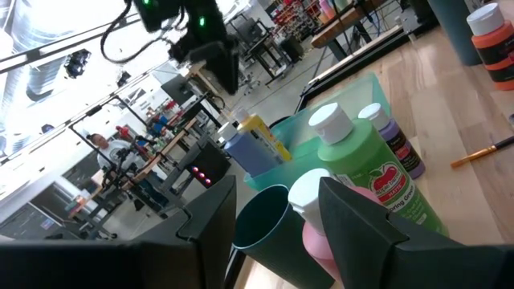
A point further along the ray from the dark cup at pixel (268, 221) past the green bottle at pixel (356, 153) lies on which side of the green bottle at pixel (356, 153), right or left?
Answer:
right
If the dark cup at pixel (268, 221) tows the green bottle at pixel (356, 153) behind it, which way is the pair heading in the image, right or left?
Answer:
left
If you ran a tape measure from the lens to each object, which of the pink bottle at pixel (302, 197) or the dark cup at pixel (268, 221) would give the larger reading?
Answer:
the dark cup
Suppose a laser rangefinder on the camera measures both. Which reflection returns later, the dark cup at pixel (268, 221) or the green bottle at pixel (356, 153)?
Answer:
the dark cup
